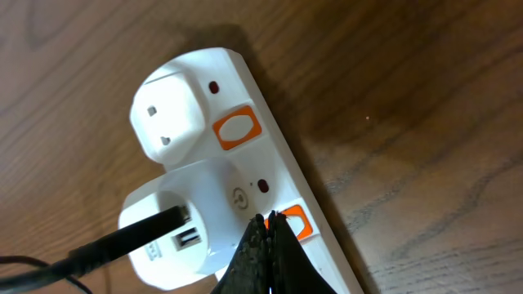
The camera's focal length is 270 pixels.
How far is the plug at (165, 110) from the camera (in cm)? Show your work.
True size ≈ 4.6 cm
Opposite edges: (152, 80), (186, 155)
Size in pixels = √((186 − 152)² + (155 − 80)²) = 82 px
Distance from the camera = focal length × true size ÷ size in pixels = 270 × 4.6 ÷ 82 = 15.1 cm
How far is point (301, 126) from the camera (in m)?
0.14
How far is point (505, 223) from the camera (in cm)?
11.2
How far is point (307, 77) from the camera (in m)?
0.14
